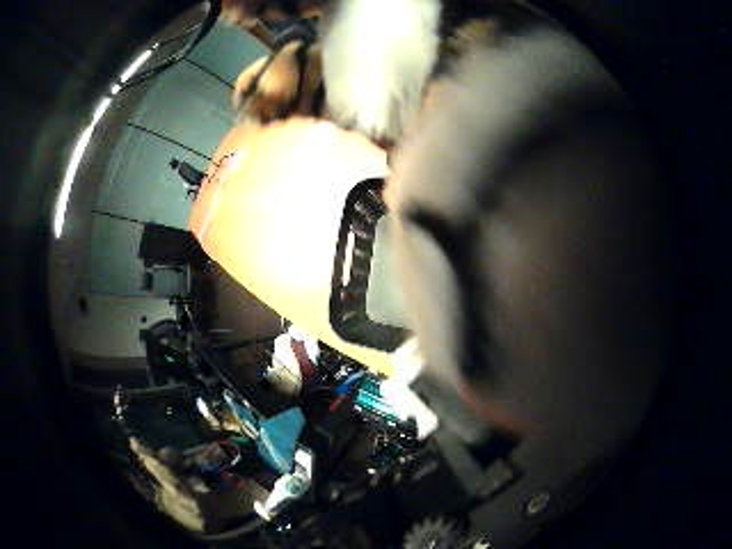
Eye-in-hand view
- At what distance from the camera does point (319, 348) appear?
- 1004 mm.
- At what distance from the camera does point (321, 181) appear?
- 522 mm.
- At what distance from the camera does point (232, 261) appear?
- 708 mm.
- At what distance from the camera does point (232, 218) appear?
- 767 mm.
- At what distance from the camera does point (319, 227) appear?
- 501 mm.
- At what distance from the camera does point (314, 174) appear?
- 540 mm.
